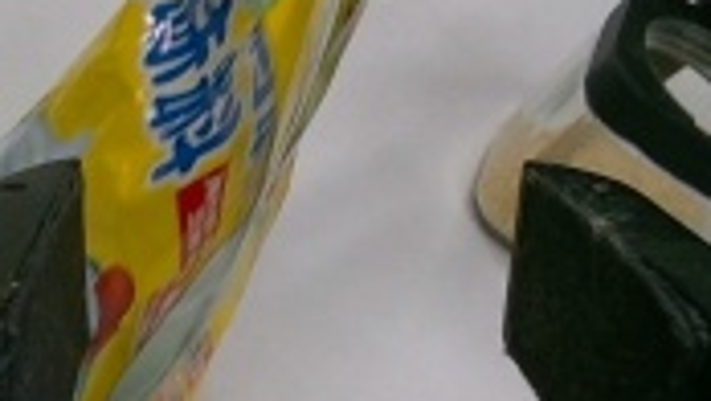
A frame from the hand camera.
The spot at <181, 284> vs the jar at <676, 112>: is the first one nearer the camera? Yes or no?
yes
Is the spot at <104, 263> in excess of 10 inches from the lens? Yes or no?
no
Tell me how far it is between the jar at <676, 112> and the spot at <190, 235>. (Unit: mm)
191
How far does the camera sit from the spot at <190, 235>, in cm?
14.1
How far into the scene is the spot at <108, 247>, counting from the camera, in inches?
5.6
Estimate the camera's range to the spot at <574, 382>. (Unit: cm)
9.8
